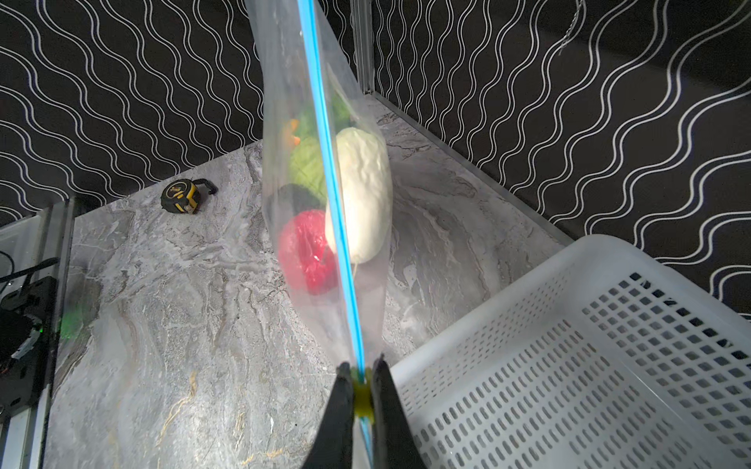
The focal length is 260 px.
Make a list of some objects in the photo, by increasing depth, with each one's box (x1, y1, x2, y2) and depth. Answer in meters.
- white plastic basket: [392, 235, 751, 469]; 0.306 m
- yellow black tape measure: [161, 179, 217, 214]; 0.484 m

